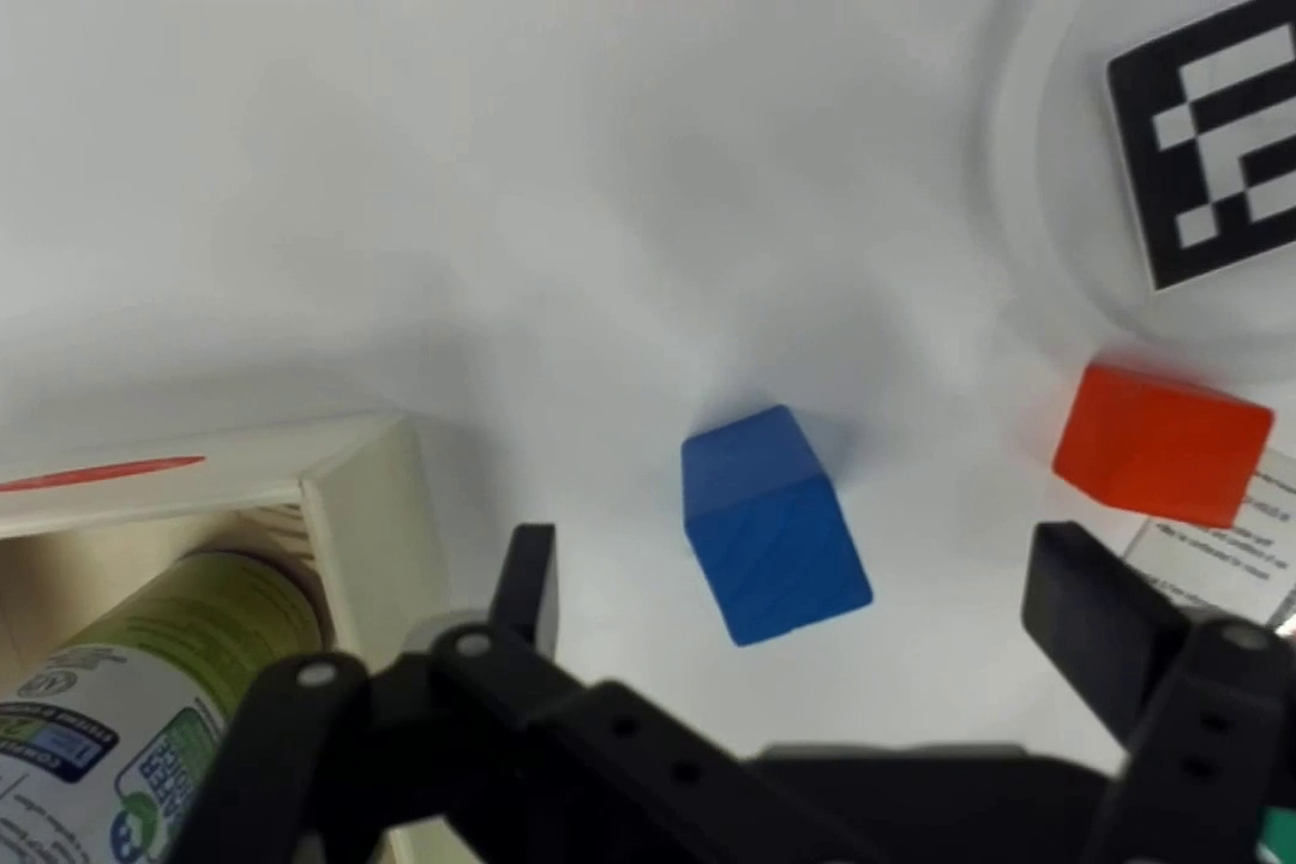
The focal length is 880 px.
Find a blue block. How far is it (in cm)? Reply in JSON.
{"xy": [775, 553], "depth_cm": 17.6}
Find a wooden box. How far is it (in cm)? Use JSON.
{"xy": [377, 541], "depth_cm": 20.6}
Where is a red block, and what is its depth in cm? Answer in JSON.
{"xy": [1163, 444], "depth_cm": 19.3}
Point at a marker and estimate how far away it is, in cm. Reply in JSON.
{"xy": [1253, 137], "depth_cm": 20.2}
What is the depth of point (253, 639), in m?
0.217
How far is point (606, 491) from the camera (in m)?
0.238
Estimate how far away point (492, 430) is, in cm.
23.5
